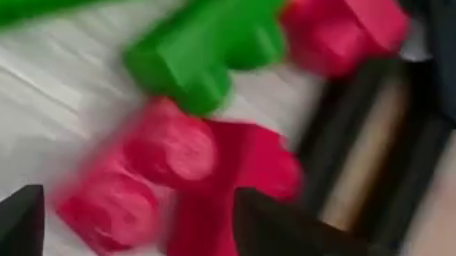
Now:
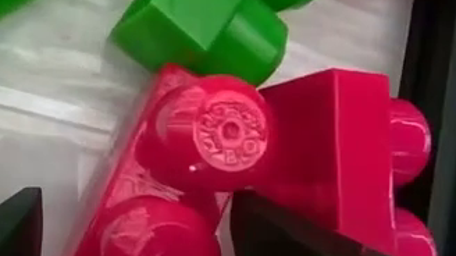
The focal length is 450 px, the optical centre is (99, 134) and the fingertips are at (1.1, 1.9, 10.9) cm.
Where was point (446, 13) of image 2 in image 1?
[336, 104]
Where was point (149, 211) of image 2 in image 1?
[124, 185]
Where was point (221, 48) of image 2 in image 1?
[191, 88]
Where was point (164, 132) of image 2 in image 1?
[149, 142]
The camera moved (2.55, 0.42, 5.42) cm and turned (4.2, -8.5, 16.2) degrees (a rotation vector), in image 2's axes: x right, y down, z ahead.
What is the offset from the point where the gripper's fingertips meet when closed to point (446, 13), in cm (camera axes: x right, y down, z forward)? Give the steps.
Same point in image 1: (336, 104)
Lens distortion: small
Corrected for the turn = (336, 104) rotated by (-4.2, 8.5, -16.2) degrees = (411, 55)
Parallax in y = 55 - 13 = 42 px
Pixels from centre = 55 - 134 = -79 px
Depth = (focal length × move down - pixels from centre × move ahead) / parallax = (450 × 0.42 - (-79) × 5.42) / 42 = (189 - (-428.18)) / 42 = 617.18 / 42 = 14.7 cm
Right of the camera ≈ 11.5 cm
Down from the camera ≈ -4.0 cm
From the fingertips = (right, down, depth) - fingertips = (11.5, -4.0, 14.7) - (1.1, 1.9, 10.9) = (10.4, -5.9, 3.8) cm
Is that point where the fingertips would close? no
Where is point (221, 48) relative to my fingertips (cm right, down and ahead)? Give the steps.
Same point in image 1: (191, 88)
Lens distortion: small
Corrected for the turn = (191, 88) rotated by (-4.2, 8.5, -16.2) degrees = (249, 85)
Parallax in y = 85 - 48 = 37 px
Pixels from centre = 85 - 134 = -49 px
Depth = (focal length × move down - pixels from centre × move ahead) / parallax = (450 × 0.42 - (-49) × 5.42) / 37 = (189 - (-265.58)) / 37 = 454.58 / 37 = 12.3 cm
Right of the camera = (x - centre x) × depth / focal length = (221 - 99) × 12.3 / 450 = 3.3 cm
Down from the camera = (y - centre y) × depth / focal length = (48 - 134) × 12.3 / 450 = -2.4 cm
From the fingertips = (right, down, depth) - fingertips = (3.3, -2.4, 12.3) - (1.1, 1.9, 10.9) = (2.2, -4.3, 1.4) cm
Is that point where the fingertips would close? no
